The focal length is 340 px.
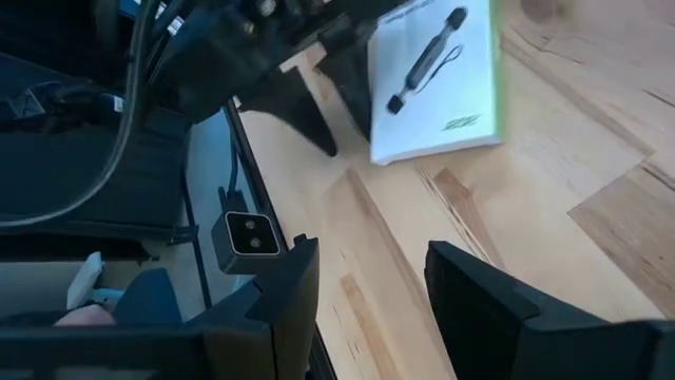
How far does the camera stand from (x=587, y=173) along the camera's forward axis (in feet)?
0.529

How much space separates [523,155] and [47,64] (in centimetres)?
234.8

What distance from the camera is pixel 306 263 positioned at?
8.5cm

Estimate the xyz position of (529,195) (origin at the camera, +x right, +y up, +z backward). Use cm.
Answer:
(9.6, -0.2, -17.6)

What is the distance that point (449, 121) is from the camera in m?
0.194

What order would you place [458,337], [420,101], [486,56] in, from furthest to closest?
[420,101], [486,56], [458,337]

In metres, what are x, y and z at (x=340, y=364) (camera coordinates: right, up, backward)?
(-0.003, -0.120, -0.238)

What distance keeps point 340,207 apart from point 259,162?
124 millimetres

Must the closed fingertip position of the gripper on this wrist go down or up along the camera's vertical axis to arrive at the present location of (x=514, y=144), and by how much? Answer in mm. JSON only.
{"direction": "up", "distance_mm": 45}

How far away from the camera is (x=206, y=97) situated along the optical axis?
0.645 feet

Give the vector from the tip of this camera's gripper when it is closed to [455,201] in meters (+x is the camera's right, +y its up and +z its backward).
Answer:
(0.055, 0.013, -0.093)

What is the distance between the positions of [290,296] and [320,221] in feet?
0.677

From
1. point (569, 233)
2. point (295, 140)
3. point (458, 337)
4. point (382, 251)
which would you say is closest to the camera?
point (458, 337)

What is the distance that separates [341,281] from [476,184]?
4.63 inches

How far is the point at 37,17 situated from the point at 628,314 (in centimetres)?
241.3

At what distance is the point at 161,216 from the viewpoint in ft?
6.960

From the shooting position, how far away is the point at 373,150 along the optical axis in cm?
22.6

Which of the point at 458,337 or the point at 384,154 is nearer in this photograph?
the point at 458,337

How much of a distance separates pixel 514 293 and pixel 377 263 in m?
0.167

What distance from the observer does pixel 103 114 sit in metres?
0.580

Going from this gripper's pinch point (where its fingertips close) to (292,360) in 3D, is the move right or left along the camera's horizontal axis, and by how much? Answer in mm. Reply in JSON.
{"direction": "left", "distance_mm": 22}

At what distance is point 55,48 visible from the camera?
1744mm

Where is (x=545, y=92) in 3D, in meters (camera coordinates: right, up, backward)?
(0.106, 0.053, -0.179)

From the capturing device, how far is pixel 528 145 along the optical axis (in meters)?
0.181

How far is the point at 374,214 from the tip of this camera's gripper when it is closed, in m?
0.131

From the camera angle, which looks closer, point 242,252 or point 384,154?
point 384,154

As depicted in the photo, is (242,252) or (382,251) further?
(242,252)
